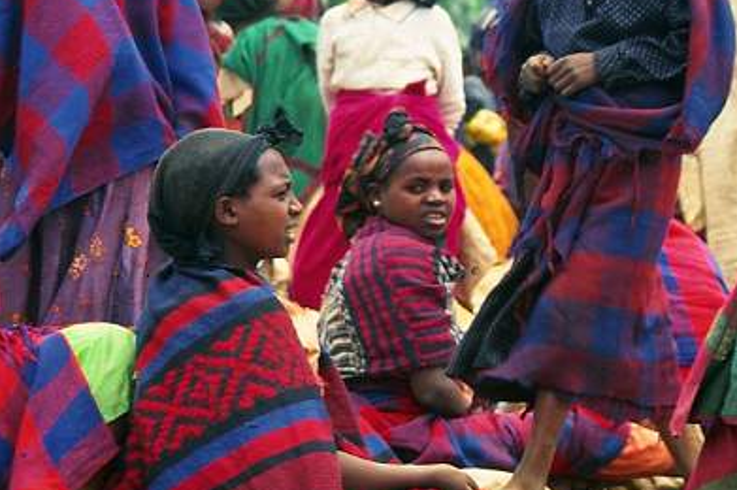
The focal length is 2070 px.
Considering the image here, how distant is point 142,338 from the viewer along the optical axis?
179 inches

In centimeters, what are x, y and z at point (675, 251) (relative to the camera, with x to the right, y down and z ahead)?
(106, 2, 718)

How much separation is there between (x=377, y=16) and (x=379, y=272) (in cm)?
420

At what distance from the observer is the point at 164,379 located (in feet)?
14.6

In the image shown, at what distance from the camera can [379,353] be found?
6.28 metres

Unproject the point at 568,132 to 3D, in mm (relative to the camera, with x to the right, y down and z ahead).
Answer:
(600, -337, 6207)

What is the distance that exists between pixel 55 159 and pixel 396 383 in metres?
1.32

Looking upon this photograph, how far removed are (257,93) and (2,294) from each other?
6.74m

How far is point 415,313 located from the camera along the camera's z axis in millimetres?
6292

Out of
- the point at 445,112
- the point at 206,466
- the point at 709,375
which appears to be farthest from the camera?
the point at 445,112

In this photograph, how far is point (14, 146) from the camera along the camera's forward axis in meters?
5.97

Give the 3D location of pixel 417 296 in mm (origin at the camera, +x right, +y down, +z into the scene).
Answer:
(150, 159, 6341)

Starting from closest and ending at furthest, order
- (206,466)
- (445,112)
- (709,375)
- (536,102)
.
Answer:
(206,466), (709,375), (536,102), (445,112)

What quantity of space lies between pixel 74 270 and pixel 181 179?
136 centimetres

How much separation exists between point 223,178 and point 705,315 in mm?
2843

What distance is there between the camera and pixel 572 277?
20.0 ft

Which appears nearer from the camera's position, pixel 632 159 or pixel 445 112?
pixel 632 159

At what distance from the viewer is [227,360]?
4412 millimetres

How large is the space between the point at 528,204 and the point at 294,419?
2270mm

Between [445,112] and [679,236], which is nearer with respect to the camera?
[679,236]

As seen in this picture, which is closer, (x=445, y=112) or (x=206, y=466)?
(x=206, y=466)

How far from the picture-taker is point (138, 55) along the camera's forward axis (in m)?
5.93

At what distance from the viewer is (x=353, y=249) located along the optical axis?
6.59 meters
